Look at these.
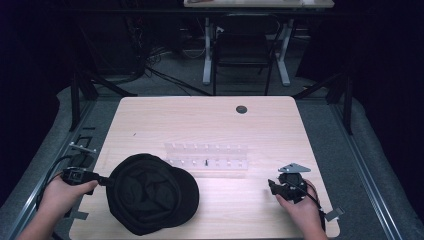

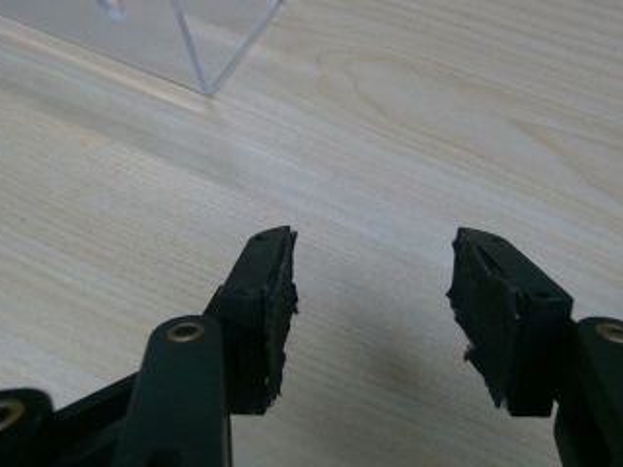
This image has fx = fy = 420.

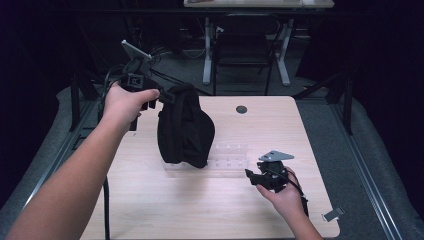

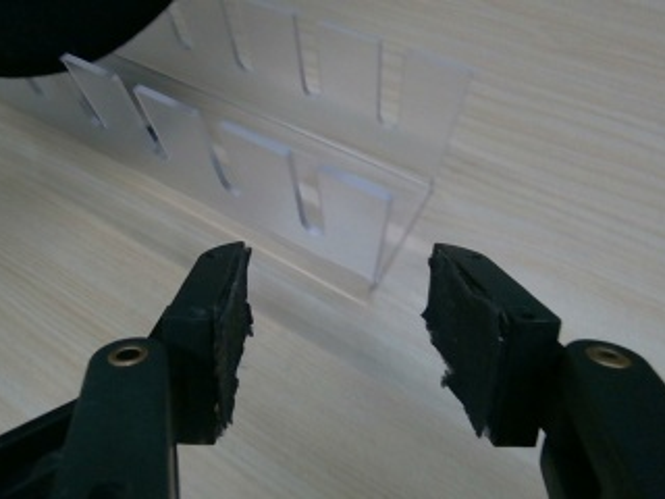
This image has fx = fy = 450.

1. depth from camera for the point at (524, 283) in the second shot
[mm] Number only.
72
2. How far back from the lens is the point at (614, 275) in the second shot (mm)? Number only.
141
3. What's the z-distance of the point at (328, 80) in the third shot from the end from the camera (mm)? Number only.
177
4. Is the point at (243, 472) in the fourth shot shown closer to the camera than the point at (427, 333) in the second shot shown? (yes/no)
no
